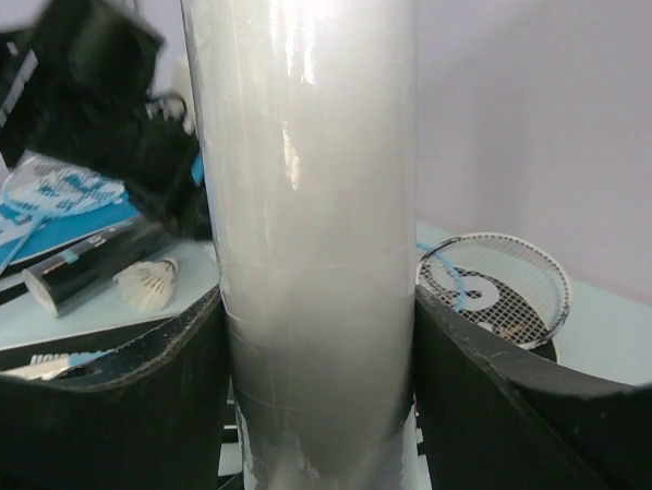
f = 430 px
Check whether the distance from the camera to the spot at pixel (x=269, y=158) is below 5 centimetres. Answer: no
The spot at pixel (x=57, y=228): more than 90 centimetres from the lens or not? Answer: no
What is the distance between the spot at pixel (x=210, y=385) and the spot at pixel (x=481, y=407), measured point to point? Answer in cm. Answer: 7.0 centimetres
I'd like the distance from the camera to the spot at pixel (x=132, y=447). Answer in cm. Answer: 6.9 centimetres
what depth is the spot at pixel (x=477, y=457) at
Answer in cm. Answer: 8.3 centimetres
Guess how far the spot at pixel (x=481, y=407) is from the lens. Answer in cm. Answer: 8.1 centimetres
Find the distance between the spot at pixel (x=2, y=335) and the camera. Answer in cm. Answer: 49.4 centimetres
